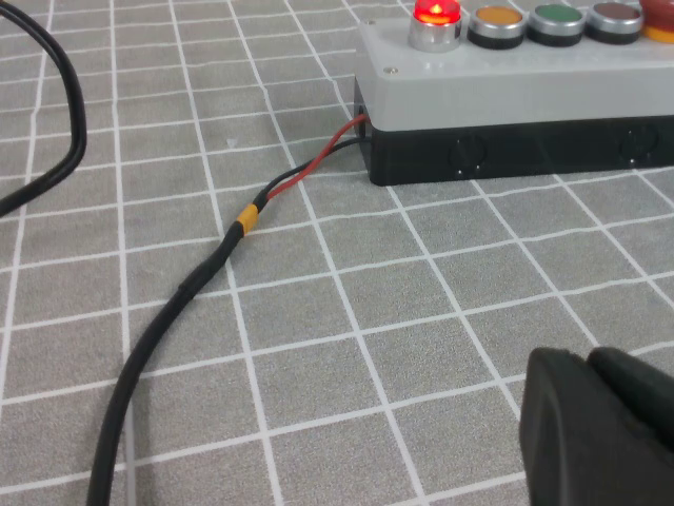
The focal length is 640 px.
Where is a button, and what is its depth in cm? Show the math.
Pixel: (497, 26)
Opposite edges: (469, 27), (524, 27)
Size in the image = 524 - 469 = 55 px
True size ≈ 2.8 cm
Distance from the camera = focal length * true size / size in the image = 640 * 2.8 / 55 = 32.6 cm
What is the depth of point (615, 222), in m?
0.337
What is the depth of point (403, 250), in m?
0.321
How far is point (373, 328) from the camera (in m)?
0.282
